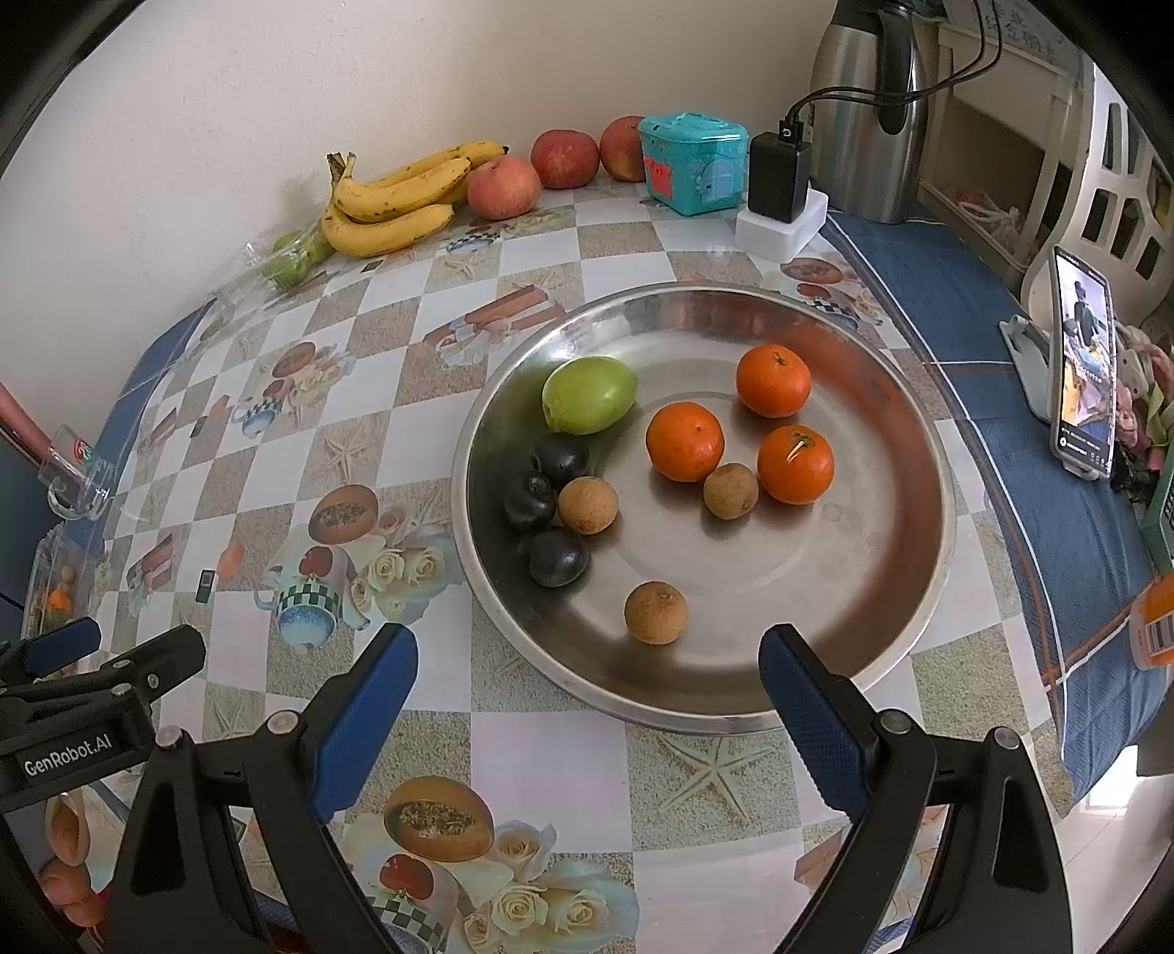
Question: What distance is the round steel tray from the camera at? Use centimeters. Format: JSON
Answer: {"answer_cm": 17.4}

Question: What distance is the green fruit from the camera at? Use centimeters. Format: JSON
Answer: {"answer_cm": 21.4}

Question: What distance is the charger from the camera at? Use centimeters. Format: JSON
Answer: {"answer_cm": 23.9}

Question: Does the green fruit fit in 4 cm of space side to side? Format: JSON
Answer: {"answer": false}

